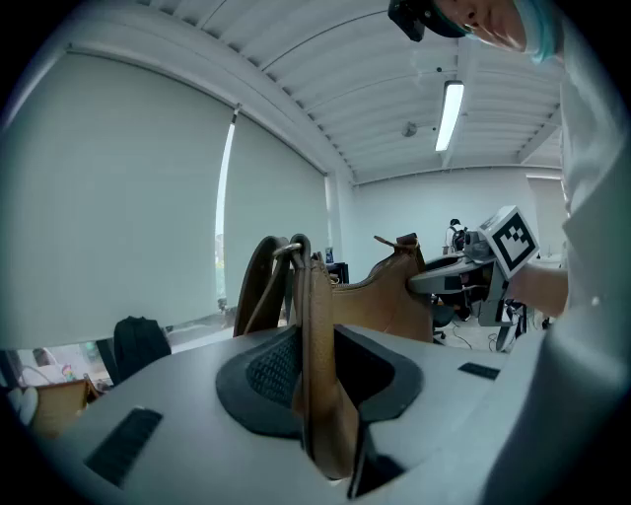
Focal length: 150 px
Q1. Where in the image can you see any brown leather? Answer in JSON.
A1. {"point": [317, 346]}

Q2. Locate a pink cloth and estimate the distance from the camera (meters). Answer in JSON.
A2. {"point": null, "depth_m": null}

